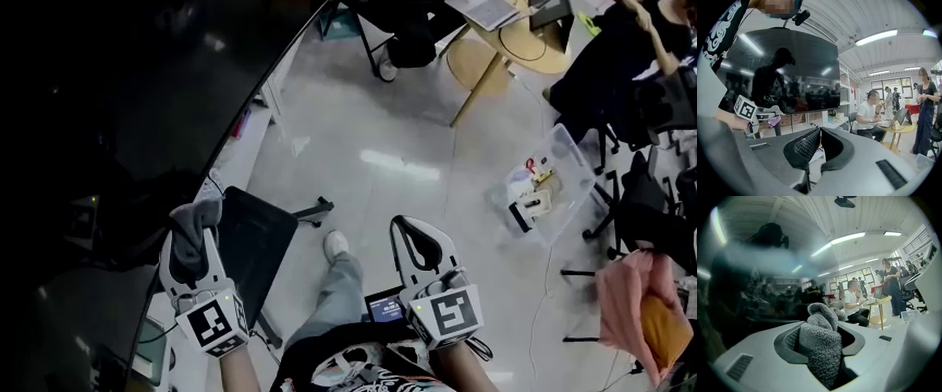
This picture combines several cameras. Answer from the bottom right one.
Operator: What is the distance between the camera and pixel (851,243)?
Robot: It's roughly 207 cm from the lens.
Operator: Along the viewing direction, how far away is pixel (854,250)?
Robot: It's 253 cm away.
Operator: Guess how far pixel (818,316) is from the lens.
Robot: It's roughly 10 cm from the lens.
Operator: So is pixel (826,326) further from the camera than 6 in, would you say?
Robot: no
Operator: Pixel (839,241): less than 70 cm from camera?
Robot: no
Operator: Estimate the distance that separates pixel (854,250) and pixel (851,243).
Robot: I get 68 cm.
